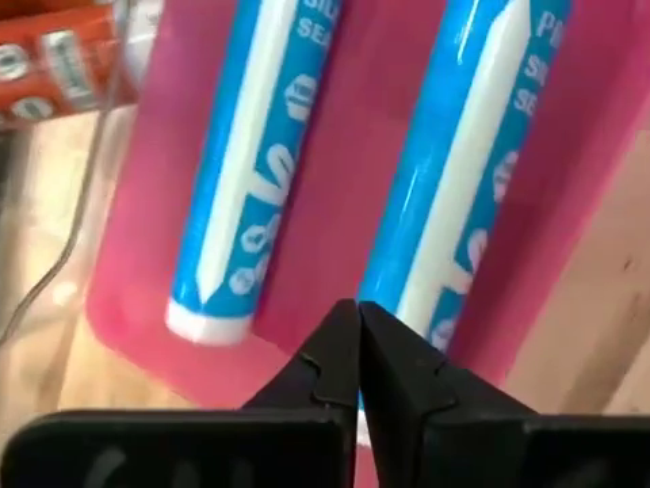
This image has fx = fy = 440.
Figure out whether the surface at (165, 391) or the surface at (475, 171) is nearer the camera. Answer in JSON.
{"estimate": "surface at (475, 171)"}
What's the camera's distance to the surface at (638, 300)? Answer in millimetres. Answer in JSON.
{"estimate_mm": 195}
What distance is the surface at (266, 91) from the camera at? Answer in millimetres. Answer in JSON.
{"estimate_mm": 199}
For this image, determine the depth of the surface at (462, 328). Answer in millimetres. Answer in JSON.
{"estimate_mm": 224}
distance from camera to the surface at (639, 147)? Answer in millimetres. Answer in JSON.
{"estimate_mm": 190}
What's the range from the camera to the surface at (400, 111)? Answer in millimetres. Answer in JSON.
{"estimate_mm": 223}
